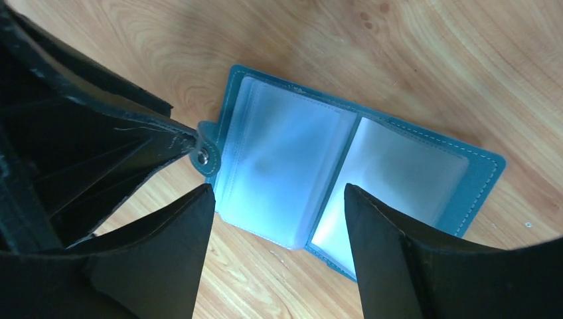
> How far in front of the end effector tip, along its axis, is the card holder at (305, 143)? [centimetres] Leave out the unit.
3.1
> Is the card holder at (305, 143) to the gripper's left or to its right?
right
